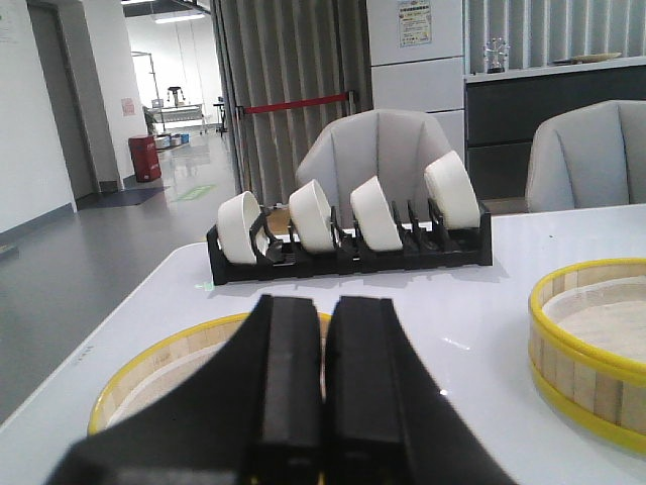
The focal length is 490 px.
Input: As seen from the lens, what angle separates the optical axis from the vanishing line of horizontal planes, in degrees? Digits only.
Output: 18
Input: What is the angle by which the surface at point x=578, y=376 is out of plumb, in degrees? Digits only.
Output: 1
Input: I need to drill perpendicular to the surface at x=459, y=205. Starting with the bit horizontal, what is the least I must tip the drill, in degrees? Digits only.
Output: 3
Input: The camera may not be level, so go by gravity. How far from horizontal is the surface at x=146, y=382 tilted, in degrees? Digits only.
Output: 79
